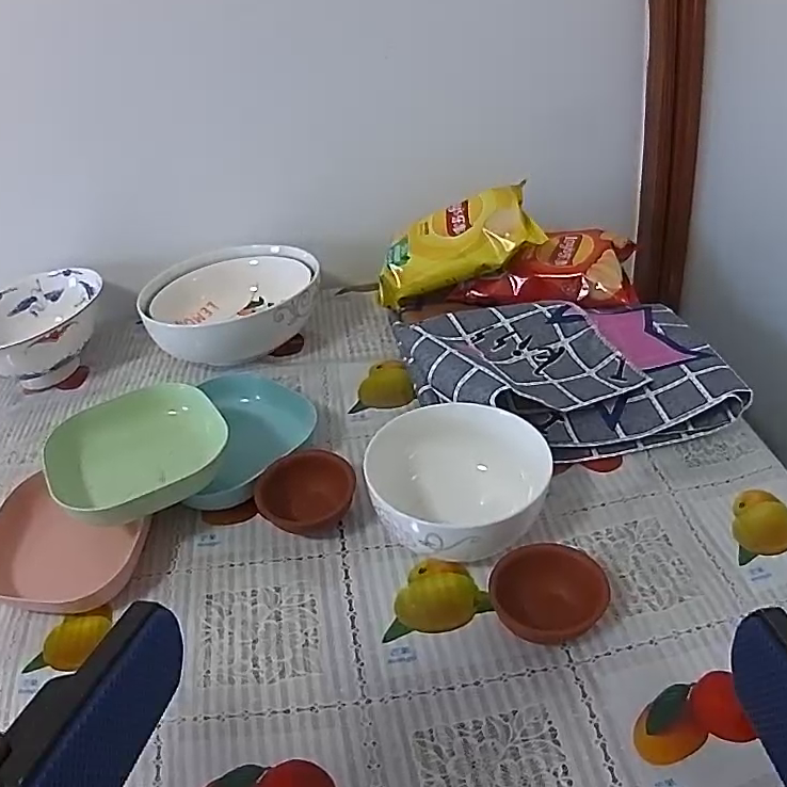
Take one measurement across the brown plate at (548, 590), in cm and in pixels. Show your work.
Real size ≈ 7.1 cm
Opposite edges: (490, 593), (609, 593)
Size in pixels = 609 − 490 = 119 px
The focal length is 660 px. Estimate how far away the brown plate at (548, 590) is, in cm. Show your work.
Depth = focal length × real size / size in pixels = 660 × 7.1 / 119 = 39.4 cm
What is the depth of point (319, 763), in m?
0.316
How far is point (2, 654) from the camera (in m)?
0.352
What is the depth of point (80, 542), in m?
0.432
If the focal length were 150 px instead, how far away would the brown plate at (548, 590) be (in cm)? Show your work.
Depth = focal length × real size / size in pixels = 150 × 7.1 / 119 = 8.9 cm
